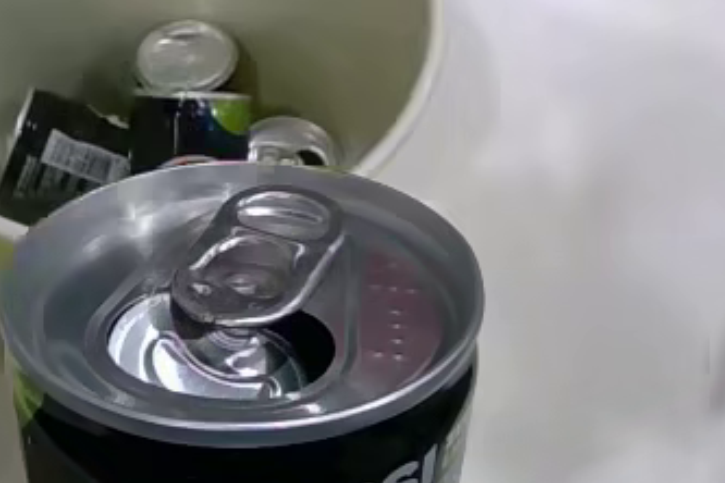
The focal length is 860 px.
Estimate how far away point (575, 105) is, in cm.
55.6
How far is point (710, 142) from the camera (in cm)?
54.9
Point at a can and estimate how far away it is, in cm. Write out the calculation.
Pixel: (157, 131)
Edges: (131, 132), (247, 132)
Size in the image = 247 - 131 = 116 px
True size ≈ 5.0 cm
Depth = focal length × true size / size in the image = 860 × 5.0 / 116 = 37.1 cm
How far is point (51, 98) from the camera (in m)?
0.38
